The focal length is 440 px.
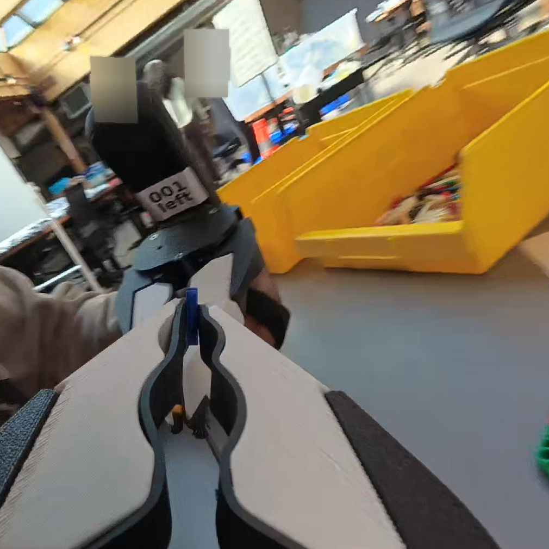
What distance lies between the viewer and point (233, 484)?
6.9 cm

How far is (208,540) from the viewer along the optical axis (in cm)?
24.0

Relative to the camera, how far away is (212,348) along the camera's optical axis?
12.0cm

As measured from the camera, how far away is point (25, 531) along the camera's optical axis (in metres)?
0.055

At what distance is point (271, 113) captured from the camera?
292.3 cm

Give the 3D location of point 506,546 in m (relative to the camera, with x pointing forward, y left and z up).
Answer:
(0.189, -0.095, -0.118)

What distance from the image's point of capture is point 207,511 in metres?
0.262

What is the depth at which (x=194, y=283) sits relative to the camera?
9.36 inches

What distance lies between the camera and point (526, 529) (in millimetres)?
194

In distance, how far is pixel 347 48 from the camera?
283.0cm
